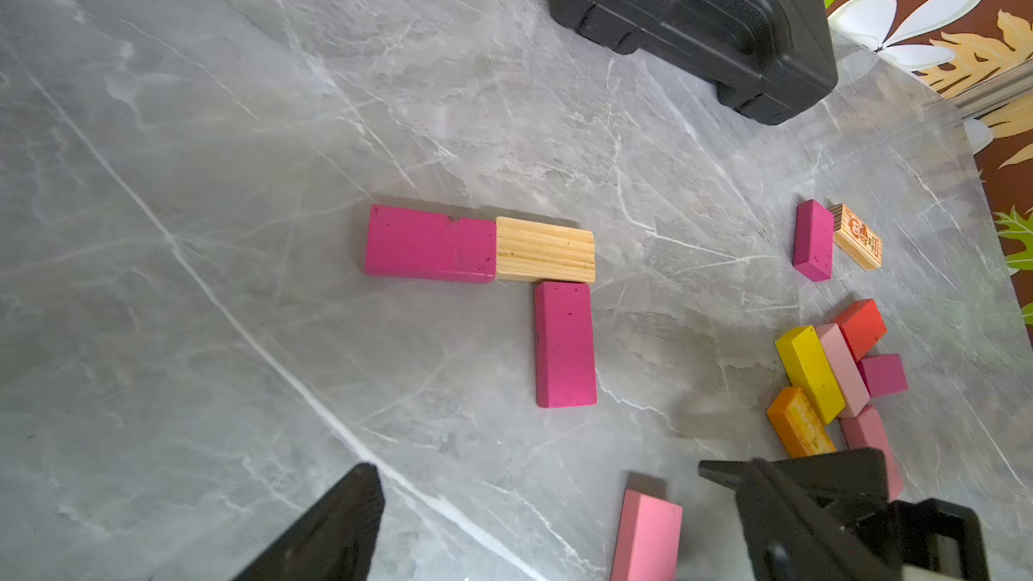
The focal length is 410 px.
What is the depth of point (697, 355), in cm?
27.0
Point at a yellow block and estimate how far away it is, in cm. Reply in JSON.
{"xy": [802, 352], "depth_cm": 29.7}
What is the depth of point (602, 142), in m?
0.279
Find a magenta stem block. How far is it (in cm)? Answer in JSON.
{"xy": [814, 218], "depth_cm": 34.6}
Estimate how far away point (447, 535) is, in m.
0.180
